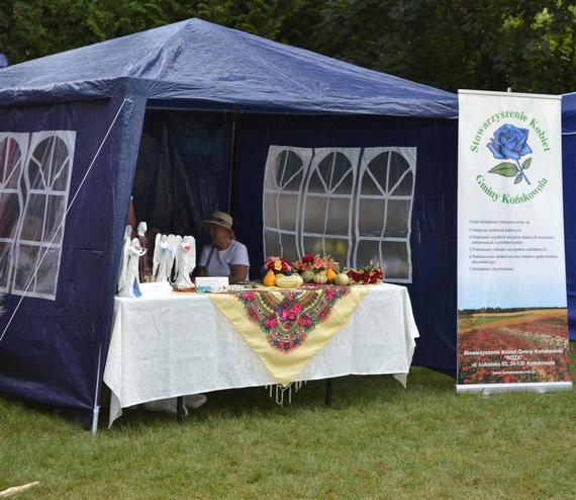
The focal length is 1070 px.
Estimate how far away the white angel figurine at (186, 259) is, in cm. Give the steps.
Endpoints: (187, 236), (183, 290)
Actual size ~ 32.5 cm
Size in pixels = sqrt((187 - 183)**2 + (290 - 236)**2) = 54 px
Depth = focal length * actual size / size in pixels = 1070 * 32.5 / 54 = 644.0 cm
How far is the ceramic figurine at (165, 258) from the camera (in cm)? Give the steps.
Endpoints: (166, 234), (161, 282)
Actual size ~ 28.2 cm
Size in pixels = sqrt((166 - 161)**2 + (282 - 234)**2) = 48 px
Depth = focal length * actual size / size in pixels = 1070 * 28.2 / 48 = 628.6 cm
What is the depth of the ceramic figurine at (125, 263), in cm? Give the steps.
Endpoints: (129, 225), (120, 292)
Actual size ~ 37.2 cm
Size in pixels = sqrt((129 - 120)**2 + (292 - 225)**2) = 68 px
Depth = focal length * actual size / size in pixels = 1070 * 37.2 / 68 = 585.4 cm
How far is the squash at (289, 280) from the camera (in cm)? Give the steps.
Endpoints: (275, 282), (303, 280)
Actual size ~ 17.2 cm
Size in pixels = sqrt((303 - 275)**2 + (282 - 280)**2) = 28 px
Depth = focal length * actual size / size in pixels = 1070 * 17.2 / 28 = 657.3 cm
